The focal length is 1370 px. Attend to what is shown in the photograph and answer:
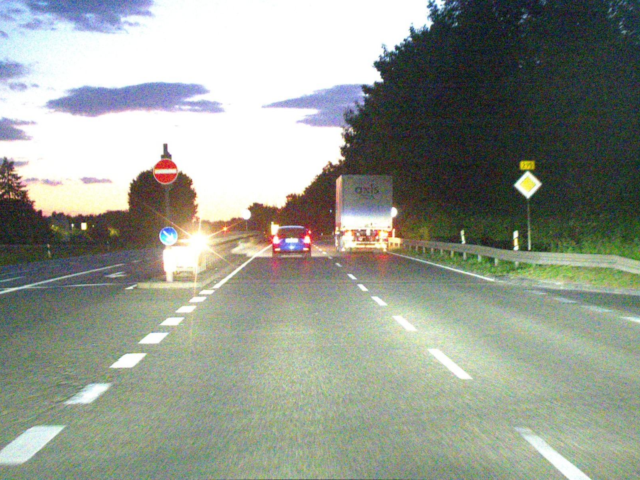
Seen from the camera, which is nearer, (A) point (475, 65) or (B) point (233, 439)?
(B) point (233, 439)

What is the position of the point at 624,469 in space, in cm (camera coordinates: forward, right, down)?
(917, 203, 152)

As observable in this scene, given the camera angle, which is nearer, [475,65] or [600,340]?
[600,340]

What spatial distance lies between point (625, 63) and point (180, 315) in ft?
59.5

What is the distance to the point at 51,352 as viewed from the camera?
17744 mm

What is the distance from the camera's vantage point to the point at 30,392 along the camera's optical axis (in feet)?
44.3

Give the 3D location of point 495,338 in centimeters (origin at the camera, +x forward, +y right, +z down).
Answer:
(1978, 253, 141)

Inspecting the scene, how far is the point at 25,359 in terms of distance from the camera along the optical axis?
1678 cm

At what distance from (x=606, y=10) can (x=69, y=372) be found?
27.2 meters

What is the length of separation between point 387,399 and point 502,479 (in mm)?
4056

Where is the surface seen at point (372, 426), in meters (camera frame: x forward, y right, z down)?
(11.03, 0.42, 1.49)

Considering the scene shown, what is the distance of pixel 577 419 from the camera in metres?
11.5

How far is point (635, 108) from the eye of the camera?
121 ft

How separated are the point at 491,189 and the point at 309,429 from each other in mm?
45060

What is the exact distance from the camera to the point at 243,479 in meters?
8.73

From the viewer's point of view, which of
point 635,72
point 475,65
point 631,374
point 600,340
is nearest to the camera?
point 631,374

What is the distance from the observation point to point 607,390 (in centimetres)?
1336

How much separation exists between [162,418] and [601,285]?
848 inches

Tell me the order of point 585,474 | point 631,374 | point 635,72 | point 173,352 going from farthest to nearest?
point 635,72 > point 173,352 > point 631,374 > point 585,474

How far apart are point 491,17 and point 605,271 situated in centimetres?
2759

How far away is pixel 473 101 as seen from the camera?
2324 inches

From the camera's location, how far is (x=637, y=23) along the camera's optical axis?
38080 mm

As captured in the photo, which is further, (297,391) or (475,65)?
(475,65)
